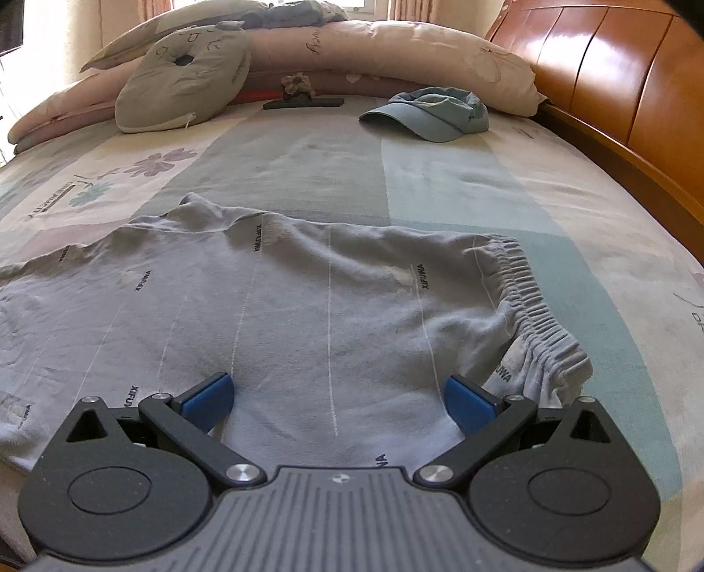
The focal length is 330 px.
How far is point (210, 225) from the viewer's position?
0.741 feet

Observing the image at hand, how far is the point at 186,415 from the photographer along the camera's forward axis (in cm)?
9.0

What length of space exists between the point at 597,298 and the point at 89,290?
37.0 cm

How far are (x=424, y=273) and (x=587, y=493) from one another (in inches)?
6.50

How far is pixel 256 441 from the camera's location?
4.93 inches

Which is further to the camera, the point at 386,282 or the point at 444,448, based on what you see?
the point at 386,282

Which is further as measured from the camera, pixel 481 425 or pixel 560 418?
pixel 481 425

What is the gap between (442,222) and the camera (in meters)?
0.25

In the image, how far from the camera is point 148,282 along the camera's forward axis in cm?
18.9

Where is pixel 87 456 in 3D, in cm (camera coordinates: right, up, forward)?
(-5.4, -3.3, 4.8)

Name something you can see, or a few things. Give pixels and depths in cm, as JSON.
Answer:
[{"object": "patchwork bedspread", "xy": [462, 185], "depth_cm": 31.4}]

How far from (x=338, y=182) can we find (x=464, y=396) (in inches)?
9.60

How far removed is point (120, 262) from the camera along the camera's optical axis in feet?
0.66

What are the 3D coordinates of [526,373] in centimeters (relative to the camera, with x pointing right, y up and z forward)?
(8.2, -3.1, 12.7)

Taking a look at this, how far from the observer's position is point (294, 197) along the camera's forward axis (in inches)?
10.87

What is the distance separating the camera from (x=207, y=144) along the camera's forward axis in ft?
1.35

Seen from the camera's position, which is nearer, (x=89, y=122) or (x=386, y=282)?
(x=386, y=282)

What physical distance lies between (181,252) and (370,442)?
0.18 meters
